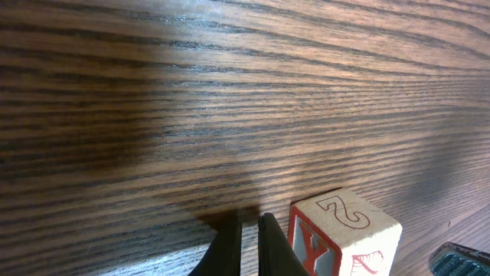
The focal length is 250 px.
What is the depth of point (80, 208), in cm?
7.0
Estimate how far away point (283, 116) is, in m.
0.089
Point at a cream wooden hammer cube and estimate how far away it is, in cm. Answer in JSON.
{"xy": [342, 234], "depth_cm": 8.7}
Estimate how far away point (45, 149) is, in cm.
6.2
